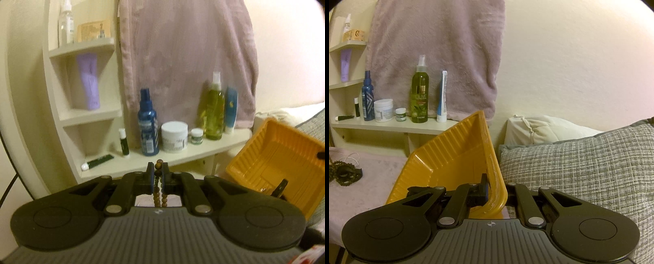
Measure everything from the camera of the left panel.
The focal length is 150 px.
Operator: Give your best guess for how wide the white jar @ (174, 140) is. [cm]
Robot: 5.8 centimeters.
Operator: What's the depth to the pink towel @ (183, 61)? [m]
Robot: 0.320 meters.
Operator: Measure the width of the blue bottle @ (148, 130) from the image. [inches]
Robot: 1.5 inches.
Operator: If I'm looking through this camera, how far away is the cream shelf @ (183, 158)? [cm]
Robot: 32.5 centimeters.
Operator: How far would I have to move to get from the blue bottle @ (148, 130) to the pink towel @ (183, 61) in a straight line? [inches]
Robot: 6.9 inches.
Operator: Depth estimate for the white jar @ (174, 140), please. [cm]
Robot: 32.9 centimeters.
